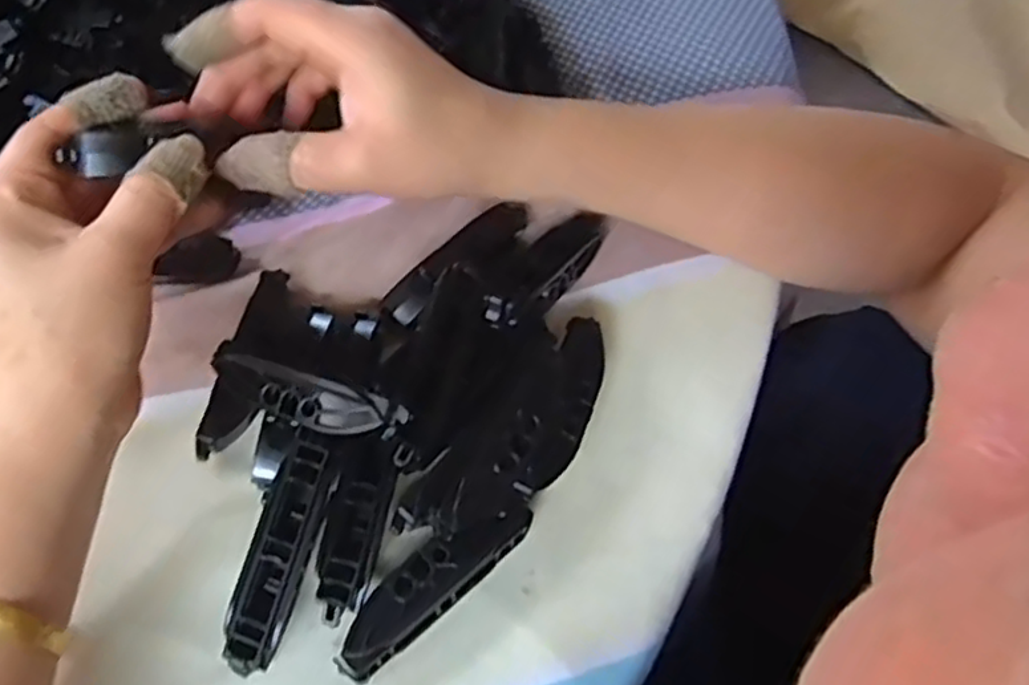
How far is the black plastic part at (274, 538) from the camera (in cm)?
28.2
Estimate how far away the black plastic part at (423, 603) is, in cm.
27.8
